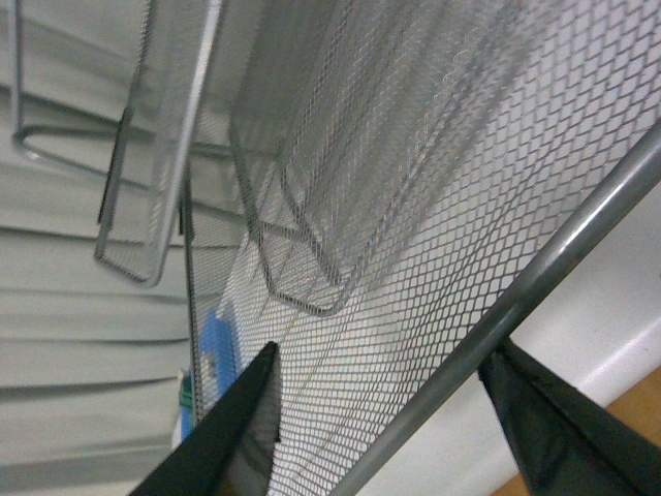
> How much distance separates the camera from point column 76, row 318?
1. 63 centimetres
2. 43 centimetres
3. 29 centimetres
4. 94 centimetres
1
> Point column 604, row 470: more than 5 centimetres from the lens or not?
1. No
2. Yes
2
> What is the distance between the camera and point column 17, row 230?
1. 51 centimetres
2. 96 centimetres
1
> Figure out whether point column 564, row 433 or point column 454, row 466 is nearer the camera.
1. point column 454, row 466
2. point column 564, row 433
2
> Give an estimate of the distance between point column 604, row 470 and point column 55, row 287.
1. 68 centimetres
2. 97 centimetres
1
